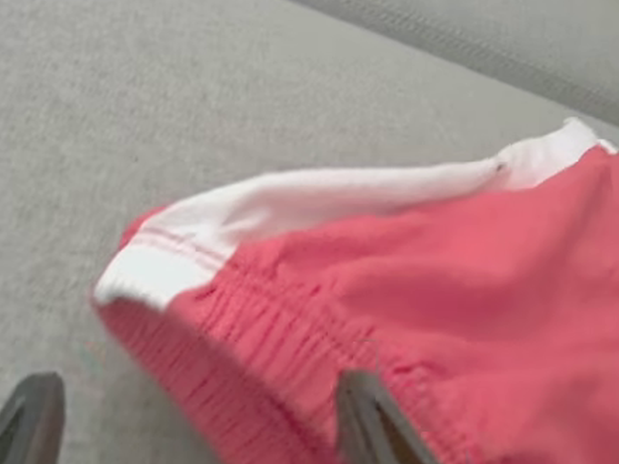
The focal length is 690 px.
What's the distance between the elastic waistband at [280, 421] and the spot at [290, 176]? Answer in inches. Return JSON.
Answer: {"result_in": 2.2}
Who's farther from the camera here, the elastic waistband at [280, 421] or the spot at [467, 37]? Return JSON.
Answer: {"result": "spot at [467, 37]"}
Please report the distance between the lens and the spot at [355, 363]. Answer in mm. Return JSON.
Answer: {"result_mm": 128}
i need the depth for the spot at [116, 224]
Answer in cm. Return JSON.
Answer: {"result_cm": 18.5}
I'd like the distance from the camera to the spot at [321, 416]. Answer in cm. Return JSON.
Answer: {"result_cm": 12.1}
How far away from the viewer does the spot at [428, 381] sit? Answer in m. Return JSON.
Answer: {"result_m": 0.131}
